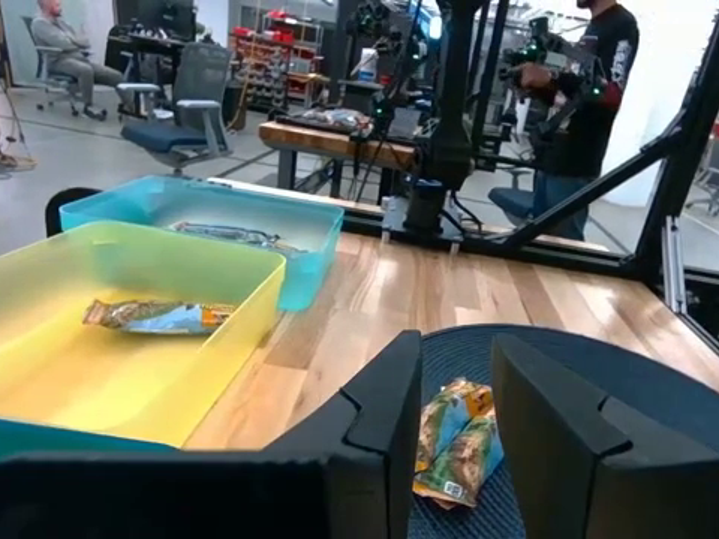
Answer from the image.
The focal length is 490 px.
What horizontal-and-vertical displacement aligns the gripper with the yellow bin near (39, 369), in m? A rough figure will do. 0.30 to the left and 0.14 down
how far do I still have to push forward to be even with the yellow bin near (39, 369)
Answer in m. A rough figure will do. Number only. 0.22
